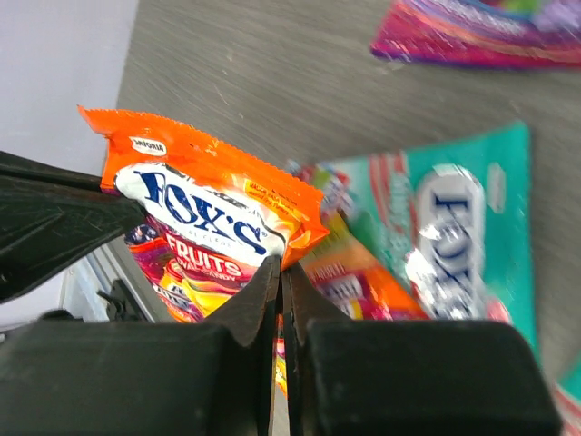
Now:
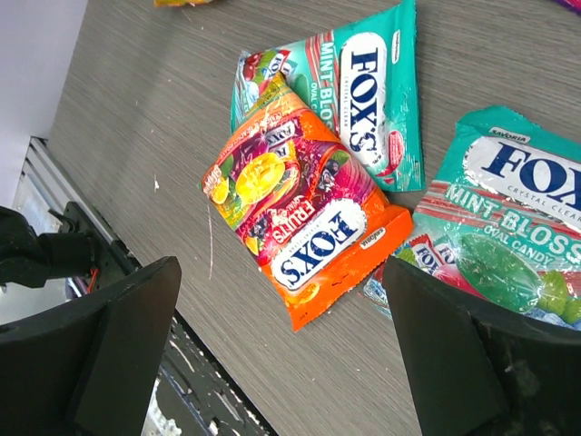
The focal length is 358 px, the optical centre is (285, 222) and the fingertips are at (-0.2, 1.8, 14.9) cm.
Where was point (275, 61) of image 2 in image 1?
[331, 187]
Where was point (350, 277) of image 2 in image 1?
out of view
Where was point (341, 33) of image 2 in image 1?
[417, 158]
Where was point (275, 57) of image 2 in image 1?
[330, 181]
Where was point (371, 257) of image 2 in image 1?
out of view
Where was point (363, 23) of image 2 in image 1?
[447, 149]
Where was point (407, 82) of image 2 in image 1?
[515, 242]
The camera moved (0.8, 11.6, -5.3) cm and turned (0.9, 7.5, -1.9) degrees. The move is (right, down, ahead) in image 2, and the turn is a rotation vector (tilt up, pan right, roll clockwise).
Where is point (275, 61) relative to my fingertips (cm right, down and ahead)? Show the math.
Same point in image 1: (331, 187)
Lens distortion: small
With the camera's turn undone = (331, 187) rotated by (-0.9, -7.5, 1.9) degrees = (285, 194)
Disparity in y = 194 - 61 = 133 px
Pixels from centre = 194 - 222 = -28 px
Depth = (focal length * move down - pixels from centre * move ahead) / disparity = (358 * 11.6 - (-28) * (-5.3)) / 133 = (4152.8 - 148.4) / 133 = 4004.4 / 133 = 30.1 cm
Right of the camera = (x - centre x) * depth / focal length = (275 - 285) * 30.1 / 358 = -0.8 cm
Down from the camera = (y - centre y) * depth / focal length = (61 - 222) * 30.1 / 358 = -13.5 cm
Offset = (right, down, depth) - fingertips = (-0.8, -13.5, 30.1) - (-0.2, 1.8, 14.9) = (-0.6, -15.3, 15.2) cm
Between the fingers? no
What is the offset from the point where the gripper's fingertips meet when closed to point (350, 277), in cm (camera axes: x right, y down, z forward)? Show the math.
Same point in image 1: out of view, so can't triangulate
Estimated depth ~ 27.3 cm
Right of the camera = (x - centre x) * depth / focal length = (350 - 285) * 27.3 / 358 = 5.0 cm
Down from the camera = (y - centre y) * depth / focal length = (277 - 222) * 27.3 / 358 = 4.2 cm
Offset = (right, down, depth) - fingertips = (5.0, 4.2, 27.3) - (-0.2, 1.8, 14.9) = (5.2, 2.4, 12.4) cm
Between the fingers? no
